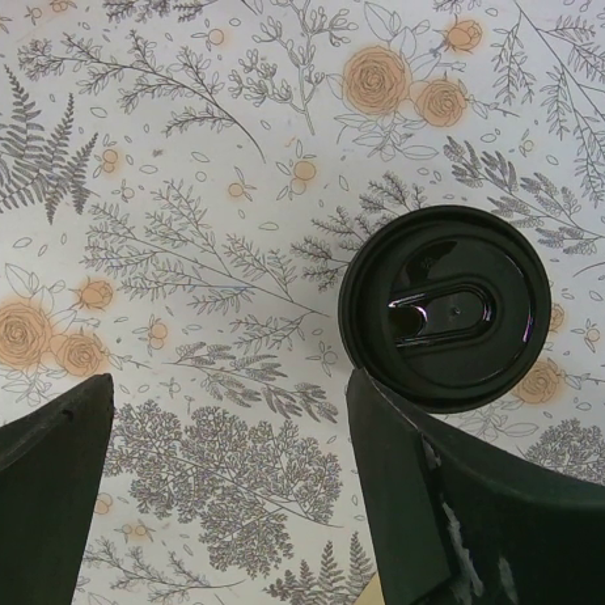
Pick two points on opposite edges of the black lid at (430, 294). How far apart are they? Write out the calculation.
True span ~ 8.6 cm
Endpoints: (362, 250), (535, 361)
Apparent span = sqrt((535 - 362)**2 + (361 - 250)**2) = 206 px
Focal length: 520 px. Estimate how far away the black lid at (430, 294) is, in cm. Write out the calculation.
Distance = focal length * true span / apparent span = 520 * 8.6 / 206 = 21.7 cm
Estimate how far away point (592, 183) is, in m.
0.30
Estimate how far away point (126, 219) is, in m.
0.31
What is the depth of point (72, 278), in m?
0.32
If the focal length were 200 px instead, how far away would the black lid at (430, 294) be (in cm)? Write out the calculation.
Distance = focal length * true span / apparent span = 200 * 8.6 / 206 = 8.3 cm
